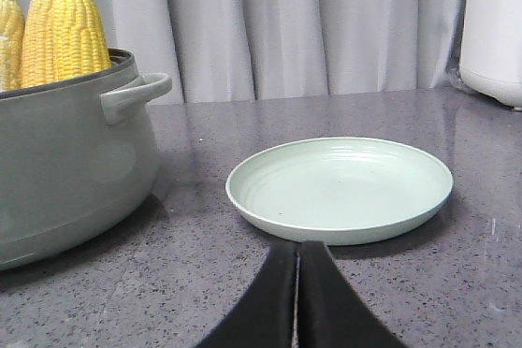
Question: From the camera's view, to sweep the corn away from the gripper, do you sweep to the left?
Answer: yes

Question: If this image were spun half a turn, would the gripper appear left of the corn?
Answer: yes

